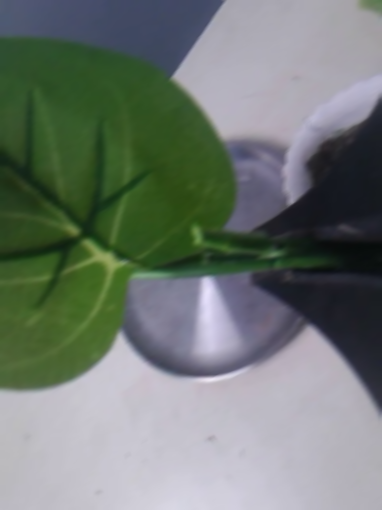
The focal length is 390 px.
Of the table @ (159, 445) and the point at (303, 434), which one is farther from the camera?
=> The table @ (159, 445).
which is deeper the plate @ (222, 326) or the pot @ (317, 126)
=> The plate.
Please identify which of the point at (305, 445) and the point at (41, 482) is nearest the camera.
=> The point at (305, 445).
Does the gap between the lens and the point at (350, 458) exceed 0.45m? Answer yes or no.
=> No.
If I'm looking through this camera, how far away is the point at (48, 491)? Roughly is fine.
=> 0.47m.
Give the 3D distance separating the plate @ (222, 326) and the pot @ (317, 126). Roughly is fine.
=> 0.20m.
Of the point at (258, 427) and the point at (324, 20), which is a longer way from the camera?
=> The point at (324, 20).
